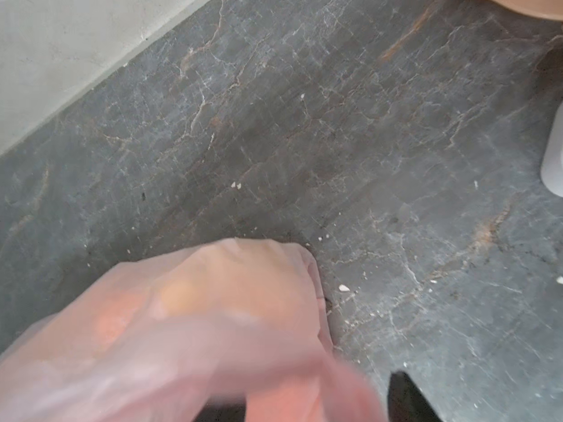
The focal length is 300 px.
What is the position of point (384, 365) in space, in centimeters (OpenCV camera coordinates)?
(8.7, 12.1, 24.4)

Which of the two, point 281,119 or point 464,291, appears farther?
point 281,119

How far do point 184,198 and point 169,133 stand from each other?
7.8 centimetres

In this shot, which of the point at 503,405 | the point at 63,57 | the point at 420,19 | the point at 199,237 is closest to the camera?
the point at 503,405

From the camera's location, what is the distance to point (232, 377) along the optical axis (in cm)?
19.4

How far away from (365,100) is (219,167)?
6.57 inches

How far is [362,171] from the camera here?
0.876 ft

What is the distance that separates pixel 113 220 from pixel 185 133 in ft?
0.473

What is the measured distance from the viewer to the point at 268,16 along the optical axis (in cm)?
32.9

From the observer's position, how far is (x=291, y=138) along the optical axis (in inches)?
11.95

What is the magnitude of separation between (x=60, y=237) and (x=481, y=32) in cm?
54.2

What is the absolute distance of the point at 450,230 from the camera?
0.229 meters

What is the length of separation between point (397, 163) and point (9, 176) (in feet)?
1.934

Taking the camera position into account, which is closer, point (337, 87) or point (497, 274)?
point (497, 274)

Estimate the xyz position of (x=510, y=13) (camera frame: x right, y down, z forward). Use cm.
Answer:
(18.3, -14.8, 22.1)

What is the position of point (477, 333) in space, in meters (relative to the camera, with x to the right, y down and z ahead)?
(0.150, 0.088, 0.214)

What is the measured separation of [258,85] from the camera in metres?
0.328

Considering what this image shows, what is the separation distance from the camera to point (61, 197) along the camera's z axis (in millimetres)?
463

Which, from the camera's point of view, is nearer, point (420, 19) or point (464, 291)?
point (464, 291)

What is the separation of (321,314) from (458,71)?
22.8cm

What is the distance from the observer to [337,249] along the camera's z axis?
0.892 ft

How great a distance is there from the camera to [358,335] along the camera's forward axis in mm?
256

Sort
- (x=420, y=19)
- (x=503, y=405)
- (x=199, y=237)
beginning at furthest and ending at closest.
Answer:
(x=199, y=237) > (x=420, y=19) > (x=503, y=405)
